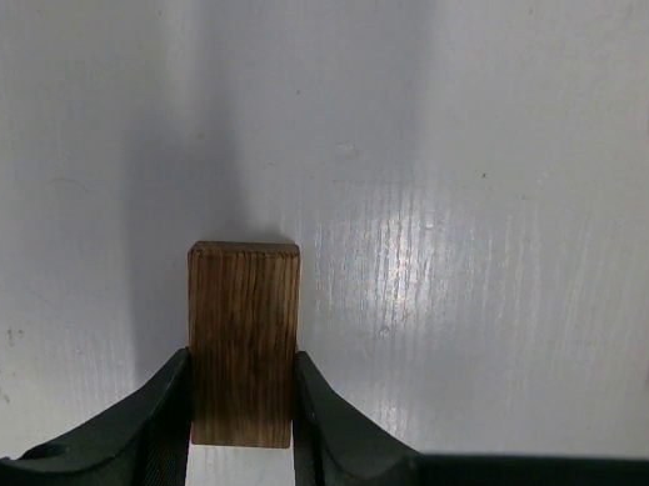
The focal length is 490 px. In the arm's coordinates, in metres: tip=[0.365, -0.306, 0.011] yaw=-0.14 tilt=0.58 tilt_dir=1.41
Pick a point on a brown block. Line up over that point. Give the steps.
Brown block: at (244, 284)
Going straight down, the gripper lands at: (243, 361)
Gap right in the image ≈ 0.000 m
Gap up in the image ≈ 0.027 m
Image right, in the arm's axes = (cos(yaw), sin(yaw)) = (cos(-0.14), sin(-0.14)) = (0.990, -0.140)
Image up, in the arm's axes = (-sin(yaw), cos(yaw)) = (0.140, 0.990)
Move = gap right × image right + gap up × image up = 0.000 × (0.990, -0.140) + 0.027 × (0.140, 0.990) = (0.004, 0.027) m
New position = tip + move = (0.365, -0.306) + (0.004, 0.027) = (0.369, -0.279) m
Distance to move = √(0.004² + 0.027²) = 0.027 m
Lined up already (within 0.02 m)? 0.027 ≥ 0.02, so no
